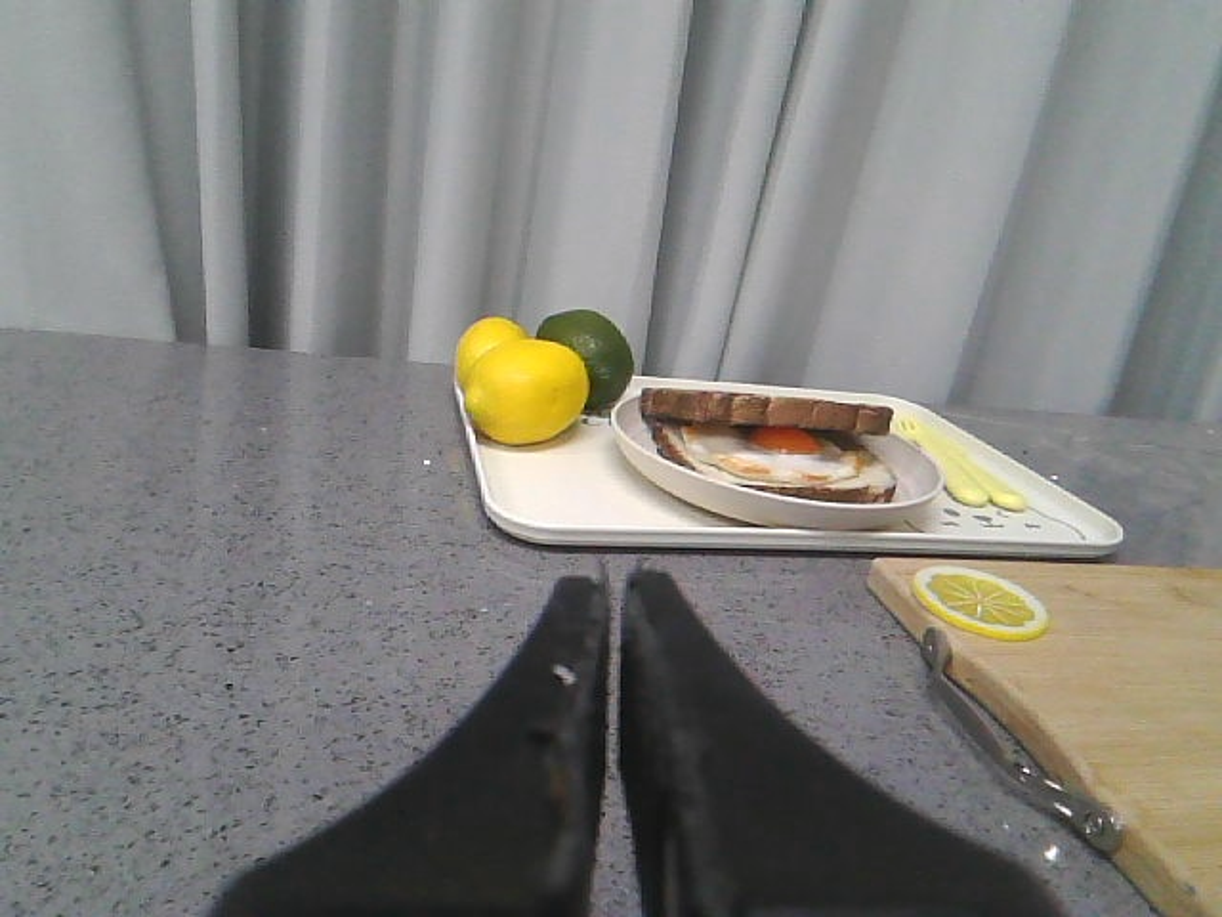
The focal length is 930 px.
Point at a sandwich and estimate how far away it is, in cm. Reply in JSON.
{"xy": [778, 444], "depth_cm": 55.1}
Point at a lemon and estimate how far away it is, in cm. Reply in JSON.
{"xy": [527, 386], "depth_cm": 54.7}
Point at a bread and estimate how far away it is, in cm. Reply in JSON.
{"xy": [690, 405], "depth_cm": 54.6}
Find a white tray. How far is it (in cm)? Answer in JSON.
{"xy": [562, 491], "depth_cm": 51.6}
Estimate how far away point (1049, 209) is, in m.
0.814
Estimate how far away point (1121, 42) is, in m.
0.779
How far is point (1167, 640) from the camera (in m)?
0.425
